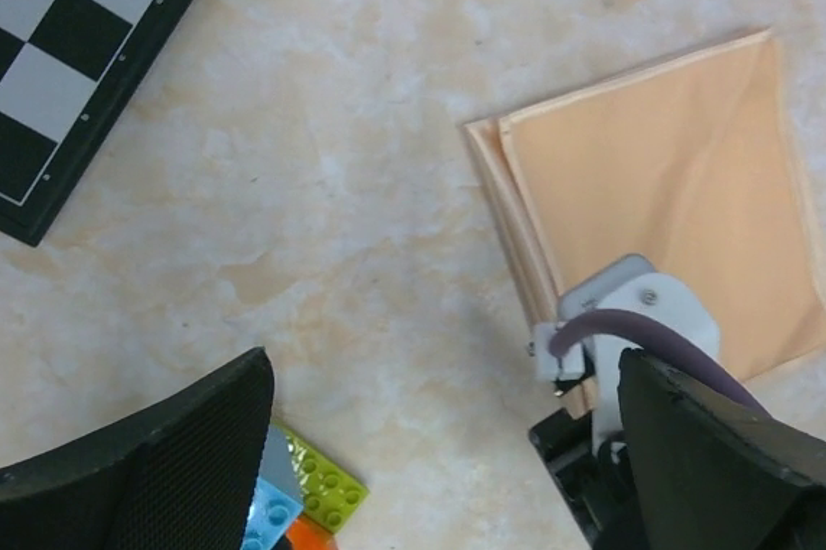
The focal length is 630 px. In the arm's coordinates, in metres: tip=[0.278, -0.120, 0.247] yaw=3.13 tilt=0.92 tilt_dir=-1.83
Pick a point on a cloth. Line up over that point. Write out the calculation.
Cloth: at (646, 168)
Where the gripper would land: (324, 322)
Gap right in the image ≈ 0.220 m
Gap up in the image ≈ 0.106 m
Image right, in the arm's axes = (cos(yaw), sin(yaw)) = (cos(3.13), sin(3.13)) = (-1.000, 0.012)
Image up, in the arm's axes = (-sin(yaw), cos(yaw)) = (-0.012, -1.000)
Move = gap right · image right + gap up · image up = 0.220 · (-1.000, 0.012) + 0.106 · (-0.012, -1.000) = (-0.221, -0.103) m
Target = tip + move = (0.278, -0.120) + (-0.221, -0.103) = (0.057, -0.223) m
Distance to move = √((-0.221)² + (-0.103)²) = 0.244 m
Lined up before the move (within 0.02 m)? 0.244 ≥ 0.02, so no
